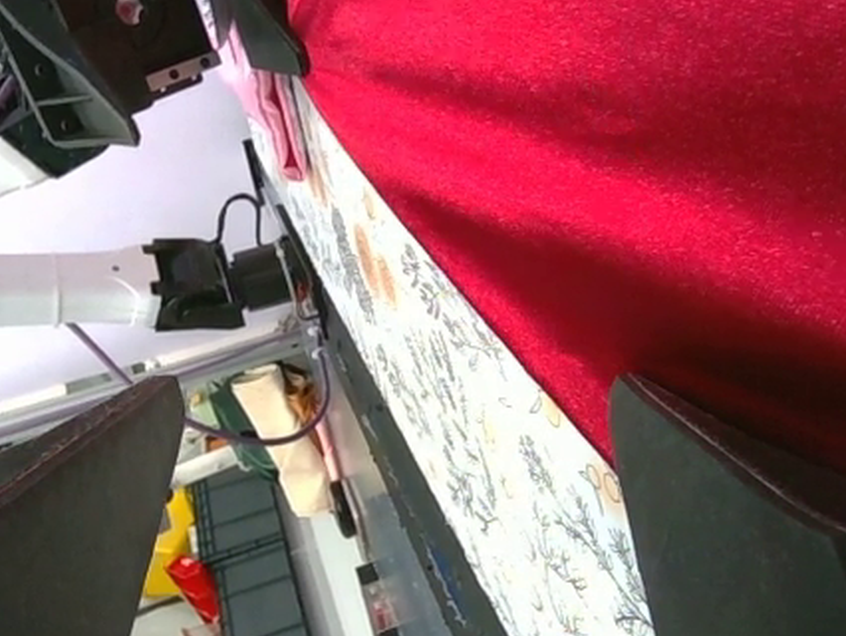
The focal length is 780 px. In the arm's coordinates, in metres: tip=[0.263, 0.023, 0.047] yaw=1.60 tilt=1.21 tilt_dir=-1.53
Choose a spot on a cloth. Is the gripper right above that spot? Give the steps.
Cloth: at (682, 72)
Spot straight below the gripper: (591, 332)
Offset right in the picture: about 0.004 m
Offset up in the picture: about 0.065 m
Picture right, in the arm's axes = (cos(yaw), sin(yaw)) = (cos(1.60), sin(1.60)) = (-0.029, 1.000)
Picture up, in the arm's axes = (-sin(yaw), cos(yaw)) = (-1.000, -0.029)
Move = offset right * picture right + offset up * picture up = 0.004 * (-0.029, 1.000) + 0.065 * (-1.000, -0.029) = (-0.065, 0.002) m
New position = tip + move = (0.263, 0.023) + (-0.065, 0.002) = (0.198, 0.025) m
Distance to move = sqrt((-0.065)^2 + 0.002^2) = 0.065 m
Lined up (within 0.02 m)? 0.065 >= 0.02, so no
